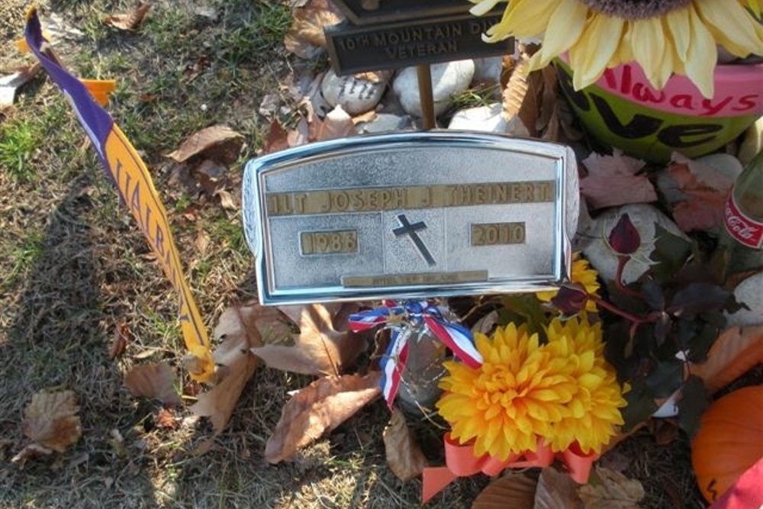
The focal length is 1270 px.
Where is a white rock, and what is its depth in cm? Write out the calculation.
Location: (603, 232)
Edge pixels: (588, 259), (666, 216)
Apparent size = sqrt((666 - 588)^2 + (259 - 216)^2) = 89 px
Real size: about 6.4 cm
Depth = focal length * real size / apparent size = 1270 * 6.4 / 89 = 91.3 cm
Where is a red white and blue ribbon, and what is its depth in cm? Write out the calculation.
Location: (413, 326)
Edge pixels: (349, 326), (473, 339)
Apparent size = sqrt((473 - 349)^2 + (339 - 326)^2) = 125 px
Real size: about 7.7 cm
Depth = focal length * real size / apparent size = 1270 * 7.7 / 125 = 78.2 cm
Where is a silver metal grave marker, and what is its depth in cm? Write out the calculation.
Location: (410, 217)
Edge pixels: (246, 227), (577, 208)
Apparent size = sqrt((577 - 246)^2 + (227 - 208)^2) = 332 px
Real size: about 19.1 cm
Depth = focal length * real size / apparent size = 1270 * 19.1 / 332 = 73.1 cm
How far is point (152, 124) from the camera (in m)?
1.09
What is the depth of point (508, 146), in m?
0.71
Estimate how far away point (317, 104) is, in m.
1.08
